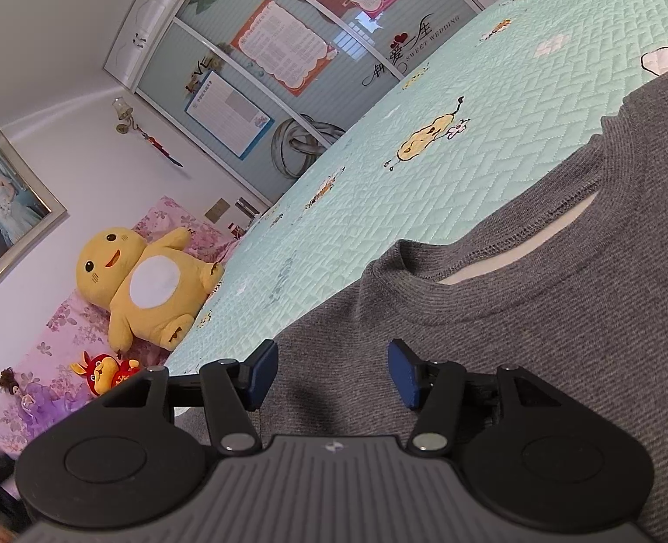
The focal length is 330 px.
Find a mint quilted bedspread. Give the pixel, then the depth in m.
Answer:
(422, 181), 0.281 m

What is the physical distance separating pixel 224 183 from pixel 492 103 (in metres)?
2.29

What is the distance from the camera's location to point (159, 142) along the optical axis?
1978 millimetres

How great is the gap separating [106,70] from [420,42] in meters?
2.46

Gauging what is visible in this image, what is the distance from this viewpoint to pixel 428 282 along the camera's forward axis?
145 mm

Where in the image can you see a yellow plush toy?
(143, 282)

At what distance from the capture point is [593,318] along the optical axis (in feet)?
0.24

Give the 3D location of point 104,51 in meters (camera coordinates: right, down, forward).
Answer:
(-1.879, -1.790, 1.692)

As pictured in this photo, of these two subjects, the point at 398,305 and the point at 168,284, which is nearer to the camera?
the point at 398,305

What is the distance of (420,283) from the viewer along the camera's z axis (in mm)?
147

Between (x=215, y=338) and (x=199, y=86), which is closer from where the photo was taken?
(x=215, y=338)

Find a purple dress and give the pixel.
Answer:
[29,400]

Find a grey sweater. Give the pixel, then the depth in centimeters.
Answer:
(488, 334), 10.7 centimeters

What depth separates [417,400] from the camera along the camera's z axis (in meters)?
0.09

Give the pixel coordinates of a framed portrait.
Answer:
[12,203]

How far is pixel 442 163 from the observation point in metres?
0.27

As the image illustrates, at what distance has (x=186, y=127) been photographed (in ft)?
7.04

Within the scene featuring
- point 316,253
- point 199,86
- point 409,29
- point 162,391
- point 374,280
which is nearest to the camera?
point 162,391

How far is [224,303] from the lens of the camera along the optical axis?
28.17 inches

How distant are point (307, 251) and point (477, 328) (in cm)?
33.0

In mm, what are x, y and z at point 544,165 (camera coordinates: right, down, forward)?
(120, -61, 152)

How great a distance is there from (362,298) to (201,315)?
2.963ft
